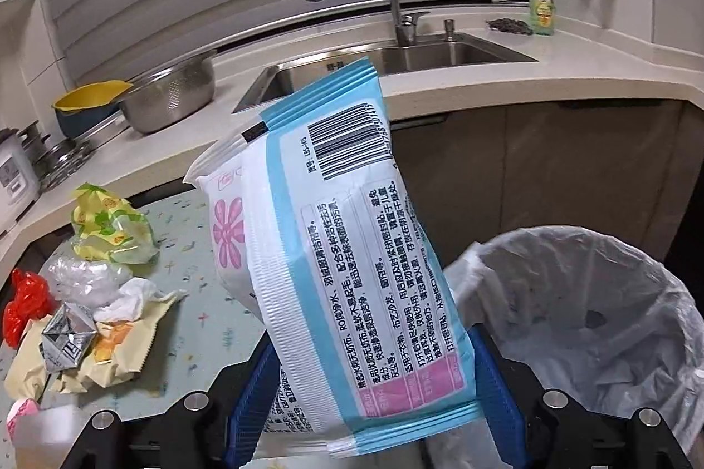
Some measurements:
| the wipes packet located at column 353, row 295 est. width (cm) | 4.9 |
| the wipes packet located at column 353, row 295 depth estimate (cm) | 9.0 |
